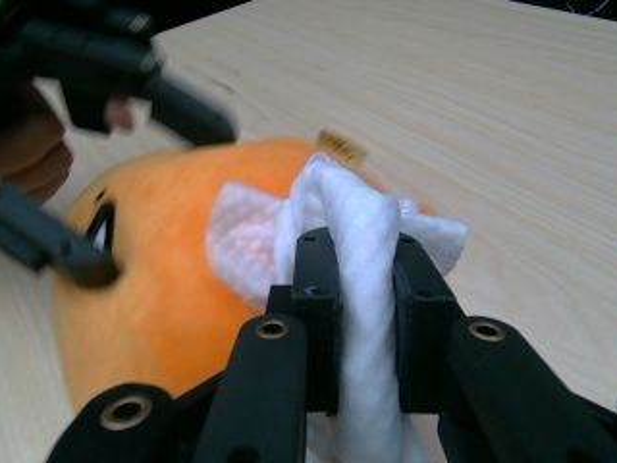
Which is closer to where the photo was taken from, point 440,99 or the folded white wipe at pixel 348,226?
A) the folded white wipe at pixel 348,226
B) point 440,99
A) the folded white wipe at pixel 348,226
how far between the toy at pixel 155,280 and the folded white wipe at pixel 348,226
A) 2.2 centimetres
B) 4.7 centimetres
B) 4.7 centimetres
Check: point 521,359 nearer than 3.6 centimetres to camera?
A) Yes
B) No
B) No
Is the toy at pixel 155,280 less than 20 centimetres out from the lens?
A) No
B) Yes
B) Yes
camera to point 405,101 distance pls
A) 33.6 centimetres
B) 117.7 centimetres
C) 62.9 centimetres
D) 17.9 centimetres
A) 33.6 centimetres
